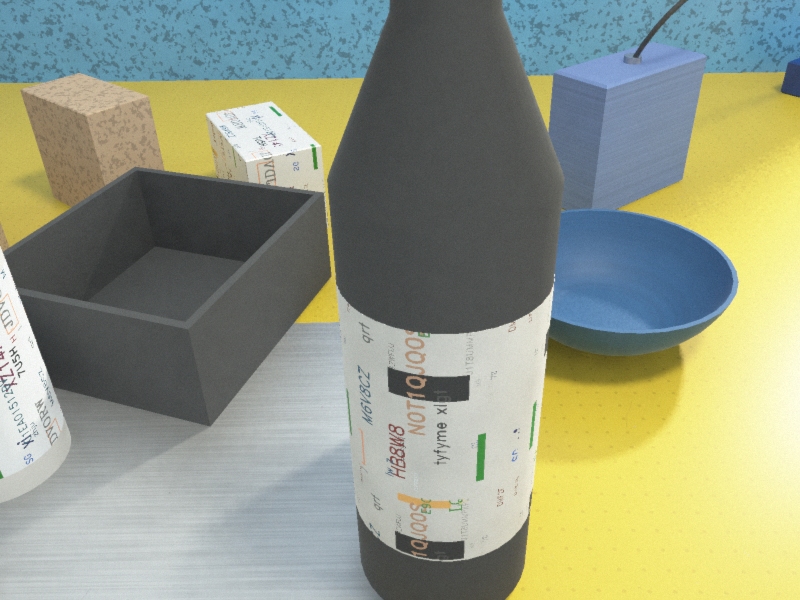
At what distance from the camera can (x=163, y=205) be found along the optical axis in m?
0.56

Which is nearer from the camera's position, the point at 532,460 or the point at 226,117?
the point at 532,460

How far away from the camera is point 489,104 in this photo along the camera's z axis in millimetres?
206

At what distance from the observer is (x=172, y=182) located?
54.1cm

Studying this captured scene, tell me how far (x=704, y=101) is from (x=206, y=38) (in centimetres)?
59.0

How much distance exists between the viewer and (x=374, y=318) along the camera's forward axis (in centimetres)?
23.7

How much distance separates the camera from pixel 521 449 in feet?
0.90

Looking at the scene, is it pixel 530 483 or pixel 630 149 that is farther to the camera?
pixel 630 149

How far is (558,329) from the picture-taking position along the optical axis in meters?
0.43

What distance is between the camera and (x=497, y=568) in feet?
1.00

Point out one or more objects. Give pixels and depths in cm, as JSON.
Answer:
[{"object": "box", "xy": [90, 133], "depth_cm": 56.8}]

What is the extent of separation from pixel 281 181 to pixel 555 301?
0.740 ft

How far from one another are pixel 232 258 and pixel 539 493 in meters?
0.30

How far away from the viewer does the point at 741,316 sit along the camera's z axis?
49.4cm

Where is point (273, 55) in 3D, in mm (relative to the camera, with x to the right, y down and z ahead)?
(-156, -302, 925)

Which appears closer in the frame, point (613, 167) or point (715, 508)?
point (715, 508)

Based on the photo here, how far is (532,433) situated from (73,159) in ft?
1.59

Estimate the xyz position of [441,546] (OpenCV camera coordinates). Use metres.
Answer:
(0.016, 0.094, 0.287)
